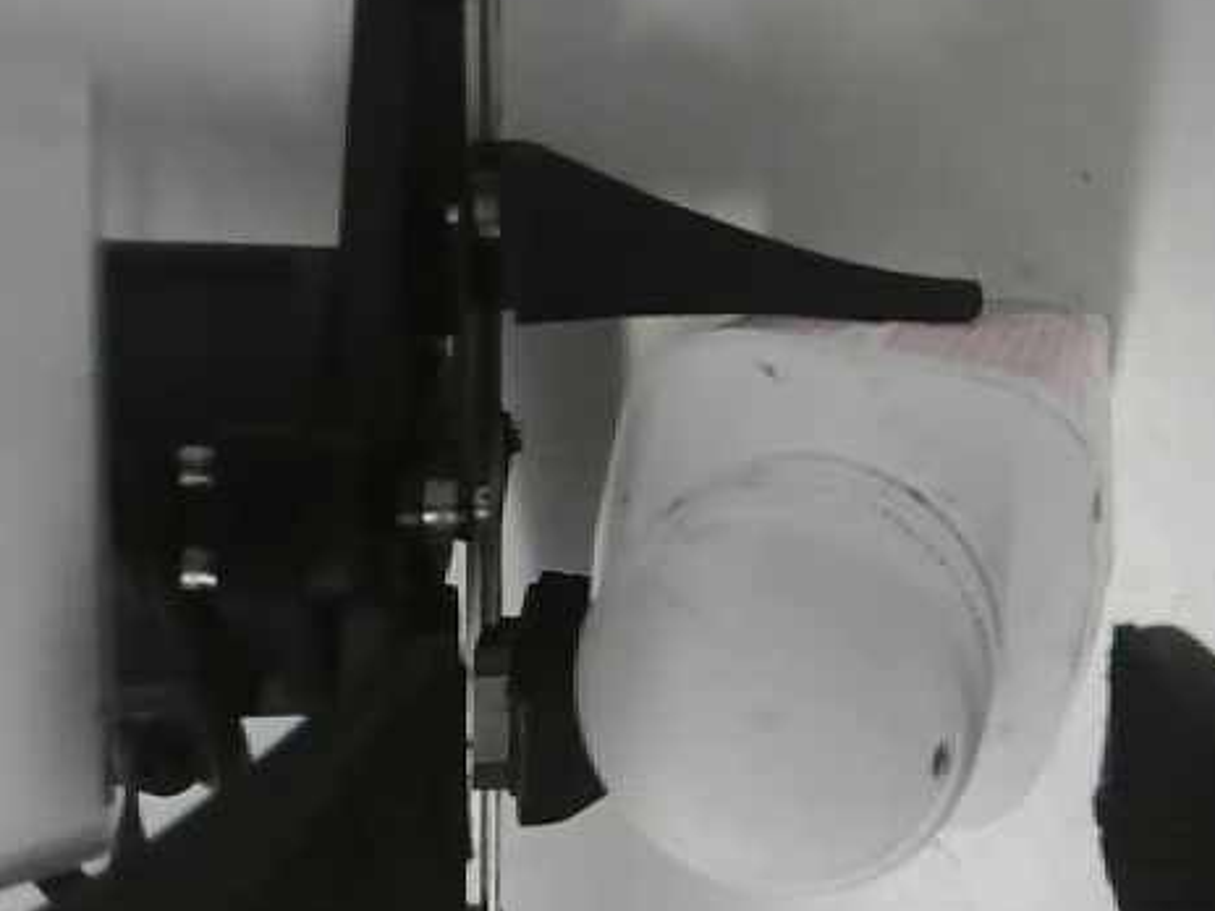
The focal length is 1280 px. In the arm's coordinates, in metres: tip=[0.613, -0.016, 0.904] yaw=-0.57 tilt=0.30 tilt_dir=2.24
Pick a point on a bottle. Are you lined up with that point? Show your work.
Bottle: pixel (1030, 435)
Where the gripper would land: (786, 724)
Gap right in the picture: about 0.019 m
Gap up in the picture: about 0.022 m
Picture right, in the arm's axes = (cos(yaw), sin(yaw)) = (cos(-0.57), sin(-0.57)) = (0.842, -0.540)
Picture up, in the arm's axes = (-sin(yaw), cos(yaw)) = (0.540, 0.842)
Move = gap right * picture right + gap up * picture up = 0.019 * (0.842, -0.540) + 0.022 * (0.540, 0.842) = (0.028, 0.008) m
Goal = tip + move = (0.613, -0.016) + (0.028, 0.008) = (0.641, -0.008) m
Distance to move = sqrt(0.028^2 + 0.008^2) = 0.029 m
Lined up (within 0.02 m)? 0.029 >= 0.02, so no
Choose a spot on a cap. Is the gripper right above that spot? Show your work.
Cap: pixel (794, 674)
Where the gripper would land: (786, 724)
Gap right in the picture: about 0.002 m
Gap up in the picture: about 0.007 m
Picture right, in the arm's axes = (cos(yaw), sin(yaw)) = (cos(-0.57), sin(-0.57)) = (0.842, -0.540)
Picture up, in the arm's axes = (-sin(yaw), cos(yaw)) = (0.540, 0.842)
Move = gap right * picture right + gap up * picture up = 0.002 * (0.842, -0.540) + 0.007 * (0.540, 0.842) = (0.005, 0.005) m
Goal = tip + move = (0.613, -0.016) + (0.005, 0.005) = (0.618, -0.011) m
Distance to move = sqrt(0.005^2 + 0.005^2) = 0.007 m
Lined up (within 0.02 m)? 0.007 < 0.02, so yes
